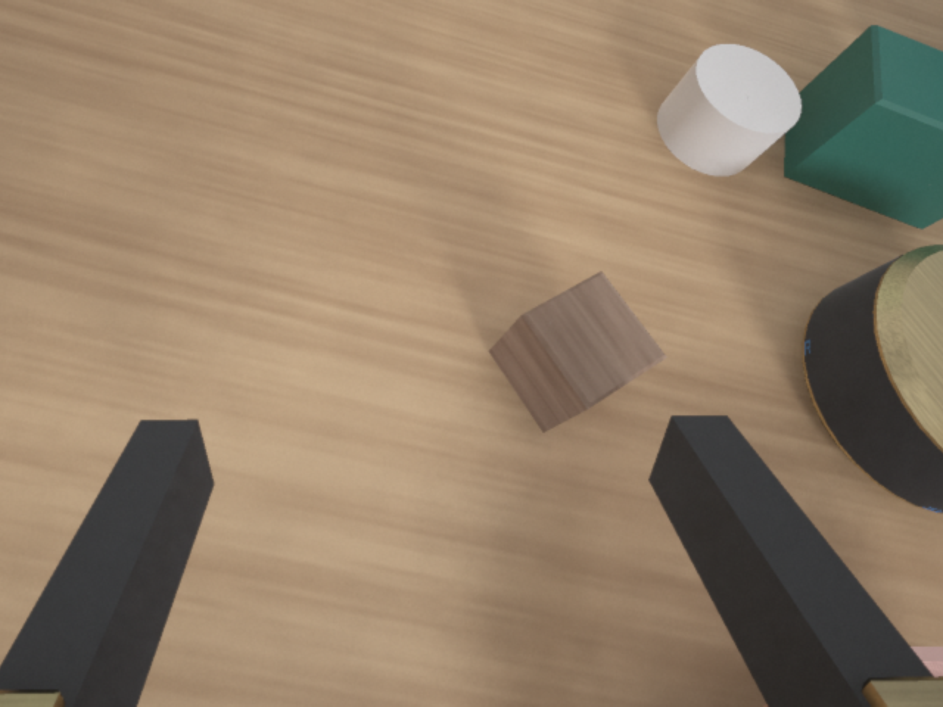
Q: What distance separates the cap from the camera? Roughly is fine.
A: Approx. 20 centimeters.
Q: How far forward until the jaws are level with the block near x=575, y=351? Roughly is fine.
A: Approx. 3 centimeters.
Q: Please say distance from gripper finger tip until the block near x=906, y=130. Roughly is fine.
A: Approx. 21 centimeters.
